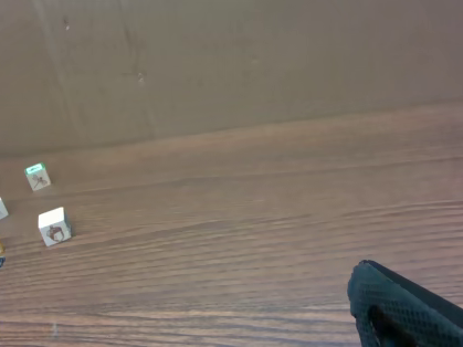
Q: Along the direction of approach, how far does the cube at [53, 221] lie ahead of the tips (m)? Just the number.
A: 0.272
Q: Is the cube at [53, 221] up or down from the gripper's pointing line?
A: down
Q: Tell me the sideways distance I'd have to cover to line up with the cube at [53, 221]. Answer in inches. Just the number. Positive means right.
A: -5.9
